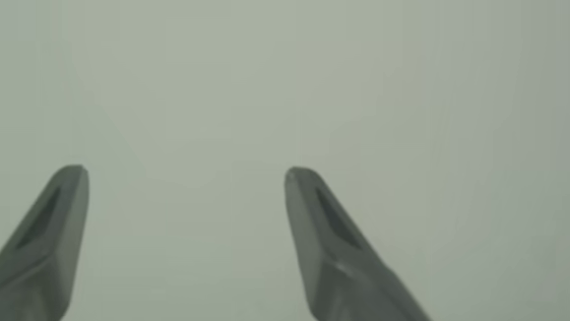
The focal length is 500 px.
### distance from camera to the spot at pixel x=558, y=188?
Somewhere near 54.8cm.

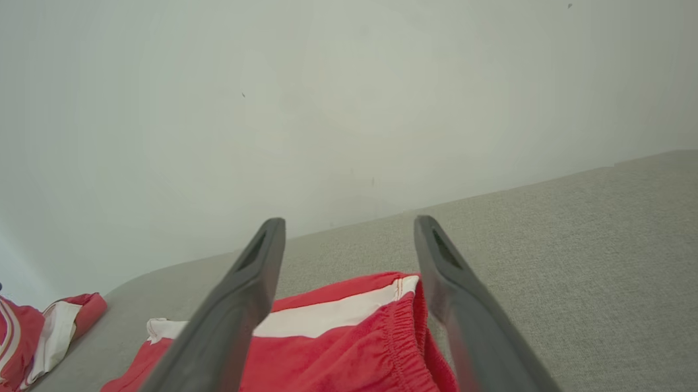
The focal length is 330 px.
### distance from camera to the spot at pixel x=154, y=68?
Somewhere near 67.3cm.

